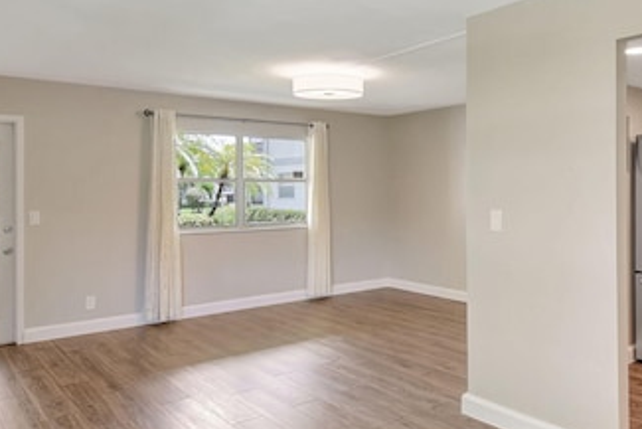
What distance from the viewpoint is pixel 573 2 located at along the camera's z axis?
103 inches

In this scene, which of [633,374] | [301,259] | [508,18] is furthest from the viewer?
[301,259]

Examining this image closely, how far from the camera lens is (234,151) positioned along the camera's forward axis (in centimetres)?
685

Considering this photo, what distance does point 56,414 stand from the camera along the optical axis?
3.89 metres

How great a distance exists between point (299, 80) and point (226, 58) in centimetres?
66

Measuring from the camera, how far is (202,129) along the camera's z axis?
6.59 metres

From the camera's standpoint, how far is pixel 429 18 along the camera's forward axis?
3.32 metres

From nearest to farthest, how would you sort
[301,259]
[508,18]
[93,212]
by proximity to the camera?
[508,18] < [93,212] < [301,259]

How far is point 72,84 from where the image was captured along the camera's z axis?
583cm

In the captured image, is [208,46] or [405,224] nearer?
[208,46]

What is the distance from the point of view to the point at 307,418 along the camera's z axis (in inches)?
140

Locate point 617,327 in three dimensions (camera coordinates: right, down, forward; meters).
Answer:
(1.42, 0.54, 2.51)

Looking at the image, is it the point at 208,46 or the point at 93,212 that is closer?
the point at 208,46

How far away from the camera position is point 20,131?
5.62 meters

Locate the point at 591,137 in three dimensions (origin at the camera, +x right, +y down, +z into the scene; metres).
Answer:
(1.33, -0.38, 2.56)

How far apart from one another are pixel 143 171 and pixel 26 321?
5.66 ft

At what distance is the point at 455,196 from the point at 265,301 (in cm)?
263

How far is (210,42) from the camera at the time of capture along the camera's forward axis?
407 cm

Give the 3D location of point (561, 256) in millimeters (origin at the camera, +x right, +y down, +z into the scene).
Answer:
(1249, 215, 2748)

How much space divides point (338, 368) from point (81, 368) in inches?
78.8

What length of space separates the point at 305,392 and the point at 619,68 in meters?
2.87

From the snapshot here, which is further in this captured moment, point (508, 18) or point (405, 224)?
point (405, 224)

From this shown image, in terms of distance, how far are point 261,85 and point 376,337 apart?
2.68m
